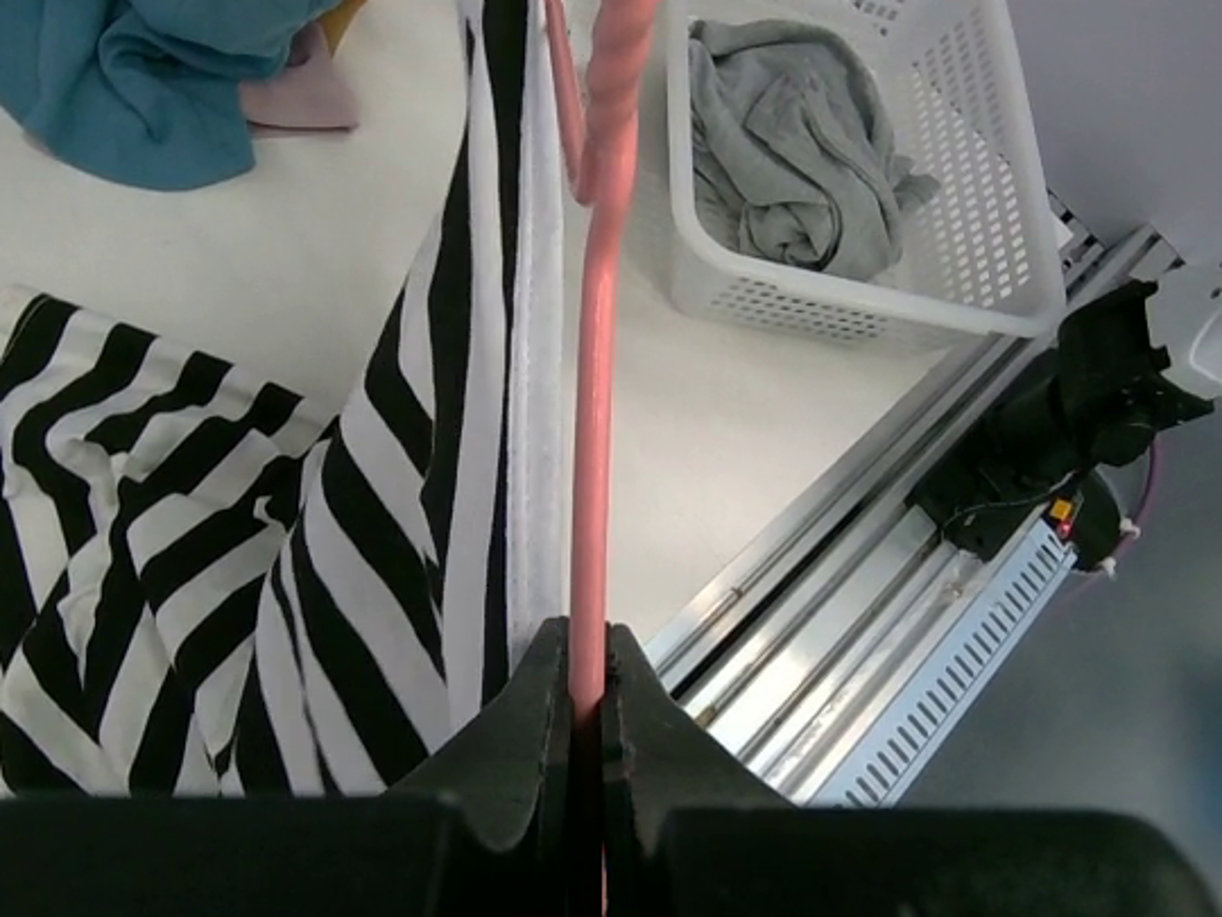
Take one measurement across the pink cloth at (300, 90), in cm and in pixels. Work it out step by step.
Real span ≈ 6.2 cm
Edges: (246, 117), (338, 72)
Span in the image = sqrt((338 - 246)^2 + (117 - 72)^2) = 102 px
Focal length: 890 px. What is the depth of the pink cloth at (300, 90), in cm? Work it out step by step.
Depth = focal length * real span / span in the image = 890 * 6.2 / 102 = 54.1 cm
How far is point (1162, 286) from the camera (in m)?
0.494
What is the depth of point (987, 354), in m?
0.665
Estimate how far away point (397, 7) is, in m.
0.603
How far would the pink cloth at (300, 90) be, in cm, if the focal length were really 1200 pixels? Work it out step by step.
Depth = focal length * real span / span in the image = 1200 * 6.2 / 102 = 72.9 cm
